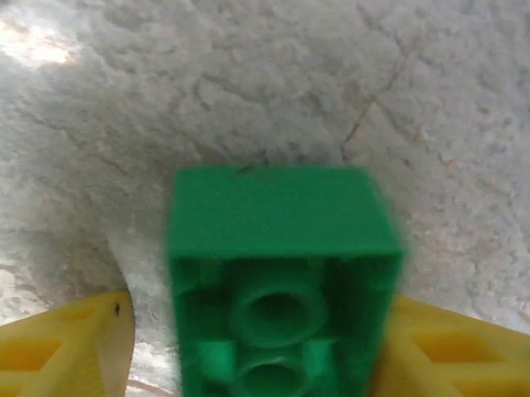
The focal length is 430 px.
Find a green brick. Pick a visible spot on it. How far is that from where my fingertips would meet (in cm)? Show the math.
Where the fingertips would meet: pixel (237, 309), depth ≈ 9.3 cm
Green brick: pixel (286, 255), depth ≈ 5.2 cm
Ahead = object depth - fingertip depth = 5.2 - 9.3 = -4.1 cm
Right of the fingertips ≈ 0.6 cm
Down from the fingertips ≈ -2.2 cm
Total distance = √(ahead² + right² + down²) = √((-4.1)² + 0.6² + (-2.2)²) = 4.7 cm
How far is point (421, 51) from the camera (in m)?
0.066
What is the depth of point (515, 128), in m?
0.073
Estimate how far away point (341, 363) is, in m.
0.070
